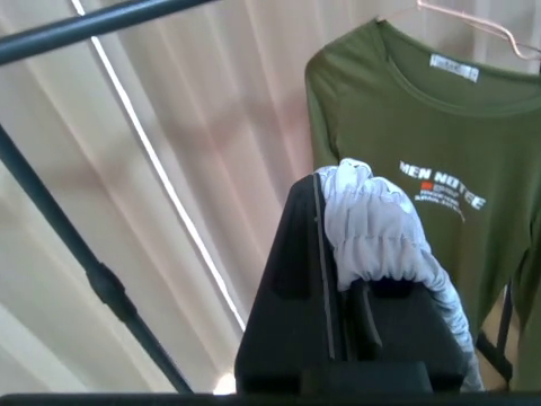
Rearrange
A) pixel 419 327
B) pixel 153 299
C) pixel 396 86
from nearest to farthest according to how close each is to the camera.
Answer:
pixel 419 327 → pixel 396 86 → pixel 153 299

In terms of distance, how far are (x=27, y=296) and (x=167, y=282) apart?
0.276 metres

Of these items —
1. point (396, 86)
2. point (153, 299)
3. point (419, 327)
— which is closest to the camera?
point (419, 327)

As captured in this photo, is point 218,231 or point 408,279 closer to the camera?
point 408,279

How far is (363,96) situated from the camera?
53.6 cm

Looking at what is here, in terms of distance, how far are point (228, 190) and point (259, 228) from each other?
130mm

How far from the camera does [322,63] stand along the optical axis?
1.819 ft

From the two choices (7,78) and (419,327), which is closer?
(419,327)

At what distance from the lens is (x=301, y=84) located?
72.8cm

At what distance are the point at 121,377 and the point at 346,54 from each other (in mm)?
965

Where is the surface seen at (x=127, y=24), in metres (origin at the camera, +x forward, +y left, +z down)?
(0.359, 0.135, -0.170)

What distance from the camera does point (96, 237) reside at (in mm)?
756

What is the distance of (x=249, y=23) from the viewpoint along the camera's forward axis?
653 millimetres

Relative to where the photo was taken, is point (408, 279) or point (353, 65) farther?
point (353, 65)

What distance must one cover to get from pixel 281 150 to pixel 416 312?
2.402ft

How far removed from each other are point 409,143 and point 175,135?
0.415 m

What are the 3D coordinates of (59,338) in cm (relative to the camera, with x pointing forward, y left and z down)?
(86.1, 47.6, 30.8)

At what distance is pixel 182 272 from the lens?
87.2 centimetres

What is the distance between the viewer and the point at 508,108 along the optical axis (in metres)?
0.379

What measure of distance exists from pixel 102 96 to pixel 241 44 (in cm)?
24.9

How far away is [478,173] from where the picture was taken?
452mm

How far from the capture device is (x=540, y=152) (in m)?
0.388

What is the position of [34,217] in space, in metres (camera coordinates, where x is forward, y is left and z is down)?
(0.689, 0.423, 0.025)
